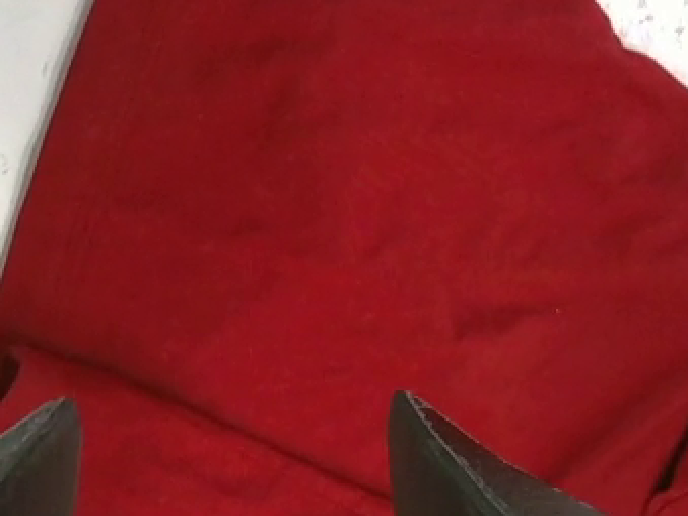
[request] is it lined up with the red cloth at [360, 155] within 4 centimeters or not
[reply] no
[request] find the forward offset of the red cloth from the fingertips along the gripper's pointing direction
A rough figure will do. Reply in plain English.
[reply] Approx. 14 centimeters.
